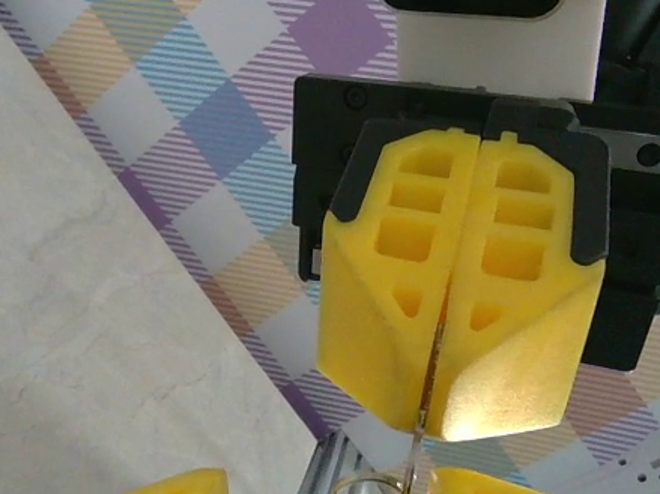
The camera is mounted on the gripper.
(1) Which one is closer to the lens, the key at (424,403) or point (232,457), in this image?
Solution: The key at (424,403)
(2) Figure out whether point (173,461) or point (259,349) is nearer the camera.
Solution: Point (173,461)
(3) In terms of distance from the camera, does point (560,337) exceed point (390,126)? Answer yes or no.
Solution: No
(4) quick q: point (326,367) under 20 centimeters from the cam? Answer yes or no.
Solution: Yes
